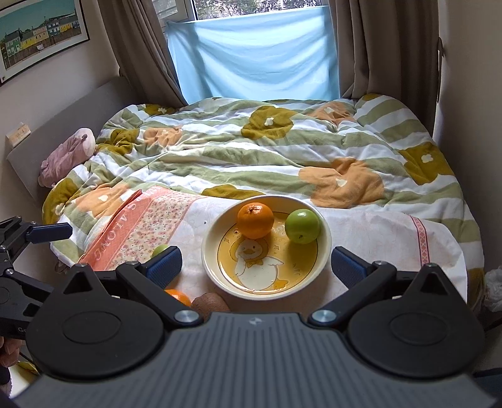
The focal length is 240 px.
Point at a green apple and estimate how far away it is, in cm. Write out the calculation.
Pixel: (302, 226)
Opposite edges: (285, 230), (321, 222)
Apparent span = sqrt((321 - 285)^2 + (230 - 222)^2) = 37 px
Physical span: about 5.7 cm
Distance from the camera = focal length * physical span / apparent span = 240 * 5.7 / 37 = 37.0 cm
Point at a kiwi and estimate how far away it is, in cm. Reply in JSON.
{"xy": [209, 304], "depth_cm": 28.1}
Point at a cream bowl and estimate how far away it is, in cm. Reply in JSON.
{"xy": [325, 248], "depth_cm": 32.5}
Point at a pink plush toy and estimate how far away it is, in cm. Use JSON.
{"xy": [67, 154], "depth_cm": 95.0}
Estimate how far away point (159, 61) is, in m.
1.363
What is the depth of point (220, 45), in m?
1.370
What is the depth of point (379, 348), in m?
0.040
